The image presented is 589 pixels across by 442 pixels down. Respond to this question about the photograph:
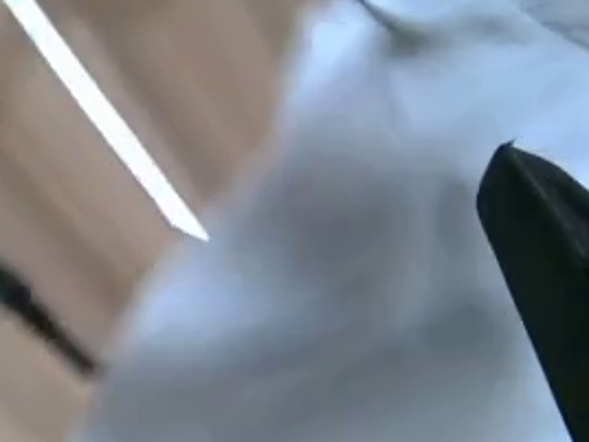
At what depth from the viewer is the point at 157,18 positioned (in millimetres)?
804

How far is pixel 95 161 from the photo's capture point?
33.76 inches

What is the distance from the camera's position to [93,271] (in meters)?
1.000

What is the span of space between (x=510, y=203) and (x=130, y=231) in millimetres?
848

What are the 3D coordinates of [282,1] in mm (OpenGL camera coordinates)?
(-17, 259, -851)

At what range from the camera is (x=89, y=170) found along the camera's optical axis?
870mm

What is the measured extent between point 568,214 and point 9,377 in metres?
1.006

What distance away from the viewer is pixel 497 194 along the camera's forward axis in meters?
0.167

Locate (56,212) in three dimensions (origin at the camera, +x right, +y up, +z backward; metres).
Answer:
(-0.318, 0.012, -0.922)

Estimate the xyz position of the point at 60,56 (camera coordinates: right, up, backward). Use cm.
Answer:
(-25.5, 18.0, -74.9)

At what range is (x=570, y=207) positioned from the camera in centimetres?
14.8

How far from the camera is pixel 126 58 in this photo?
0.800m

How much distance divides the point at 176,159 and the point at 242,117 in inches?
4.12

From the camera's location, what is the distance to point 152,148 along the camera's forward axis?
87.0 cm

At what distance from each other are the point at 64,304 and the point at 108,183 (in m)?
0.201

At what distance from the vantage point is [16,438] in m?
1.090
